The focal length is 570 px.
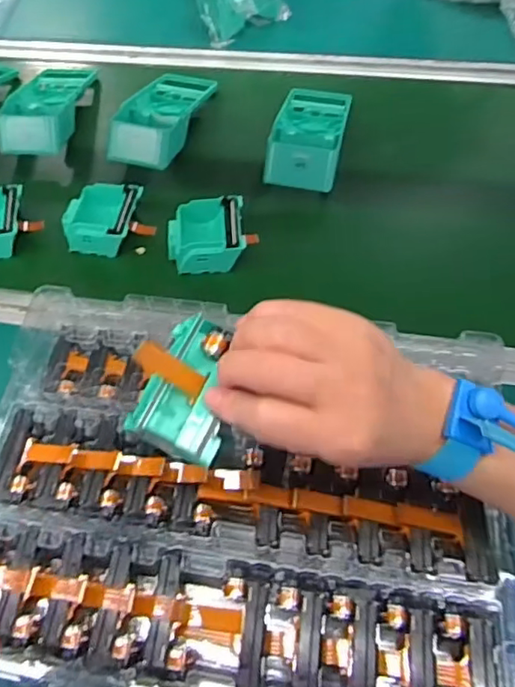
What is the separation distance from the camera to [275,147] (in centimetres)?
62.7

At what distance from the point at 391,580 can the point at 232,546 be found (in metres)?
0.10

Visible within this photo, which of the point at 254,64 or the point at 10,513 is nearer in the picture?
the point at 10,513

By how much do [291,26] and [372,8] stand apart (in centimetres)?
13.8

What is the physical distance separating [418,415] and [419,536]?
0.12 metres

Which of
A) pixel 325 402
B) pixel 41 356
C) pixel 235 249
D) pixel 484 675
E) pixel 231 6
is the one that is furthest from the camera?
pixel 231 6

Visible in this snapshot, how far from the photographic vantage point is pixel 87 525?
39.6cm

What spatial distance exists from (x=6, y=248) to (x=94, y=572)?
0.37m

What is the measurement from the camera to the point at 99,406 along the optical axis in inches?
17.31

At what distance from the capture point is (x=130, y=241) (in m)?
0.62

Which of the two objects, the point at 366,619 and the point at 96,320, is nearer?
the point at 366,619

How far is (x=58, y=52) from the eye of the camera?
84.2cm

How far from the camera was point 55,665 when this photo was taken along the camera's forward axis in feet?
1.19

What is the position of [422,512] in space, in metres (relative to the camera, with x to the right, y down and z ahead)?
(0.109, 0.111, 0.396)

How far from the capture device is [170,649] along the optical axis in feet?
1.19

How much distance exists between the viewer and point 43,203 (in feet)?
2.18

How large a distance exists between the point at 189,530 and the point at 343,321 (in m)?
0.19

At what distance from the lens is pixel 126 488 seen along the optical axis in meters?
0.41

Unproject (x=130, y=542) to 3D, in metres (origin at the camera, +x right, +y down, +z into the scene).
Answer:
(-0.085, 0.131, 0.390)

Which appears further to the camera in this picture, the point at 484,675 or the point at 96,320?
the point at 96,320

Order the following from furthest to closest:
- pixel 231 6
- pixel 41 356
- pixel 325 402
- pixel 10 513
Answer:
pixel 231 6
pixel 41 356
pixel 10 513
pixel 325 402

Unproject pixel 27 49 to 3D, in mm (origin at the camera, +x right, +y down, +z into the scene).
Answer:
(-363, -463, 839)

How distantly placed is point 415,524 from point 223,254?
1.015 feet
